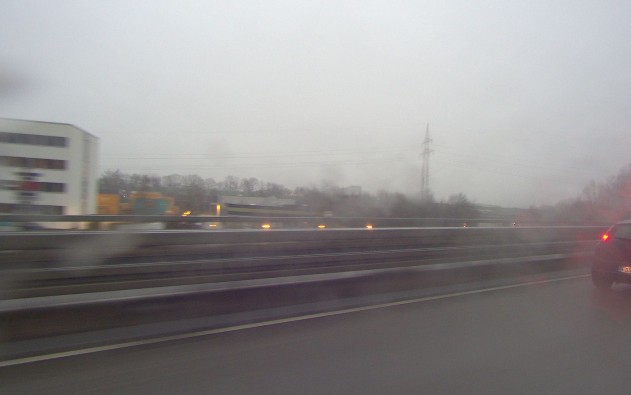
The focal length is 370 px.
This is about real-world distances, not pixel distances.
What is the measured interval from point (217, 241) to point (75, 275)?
6.24 feet

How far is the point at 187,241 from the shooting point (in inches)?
217

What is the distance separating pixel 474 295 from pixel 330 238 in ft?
8.78

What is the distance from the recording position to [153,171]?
49553 mm

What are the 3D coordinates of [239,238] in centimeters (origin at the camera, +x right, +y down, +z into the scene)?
(-123, 63, 597)

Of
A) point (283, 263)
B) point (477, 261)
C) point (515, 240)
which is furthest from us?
point (515, 240)

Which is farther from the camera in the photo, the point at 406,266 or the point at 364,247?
the point at 406,266

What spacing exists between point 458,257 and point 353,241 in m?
2.54

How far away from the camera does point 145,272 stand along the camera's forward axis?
5020 mm

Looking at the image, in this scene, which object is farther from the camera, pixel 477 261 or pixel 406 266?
pixel 477 261

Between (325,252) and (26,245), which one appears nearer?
(26,245)

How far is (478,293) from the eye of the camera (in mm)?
6806

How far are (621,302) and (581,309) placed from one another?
1.82 feet

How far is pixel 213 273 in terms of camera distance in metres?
5.50

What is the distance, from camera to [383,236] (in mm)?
7740

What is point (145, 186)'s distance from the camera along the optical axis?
4910 centimetres

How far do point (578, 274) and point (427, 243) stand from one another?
306cm

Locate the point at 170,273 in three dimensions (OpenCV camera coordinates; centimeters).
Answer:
(-204, 103, 518)

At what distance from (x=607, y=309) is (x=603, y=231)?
4.12 ft

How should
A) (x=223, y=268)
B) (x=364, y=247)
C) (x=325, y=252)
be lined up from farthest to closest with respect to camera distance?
1. (x=364, y=247)
2. (x=325, y=252)
3. (x=223, y=268)

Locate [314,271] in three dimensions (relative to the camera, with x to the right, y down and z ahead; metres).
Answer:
(-0.01, 1.32, 6.90)

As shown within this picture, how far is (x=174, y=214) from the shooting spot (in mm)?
12570

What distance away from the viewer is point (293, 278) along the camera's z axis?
23.8 feet
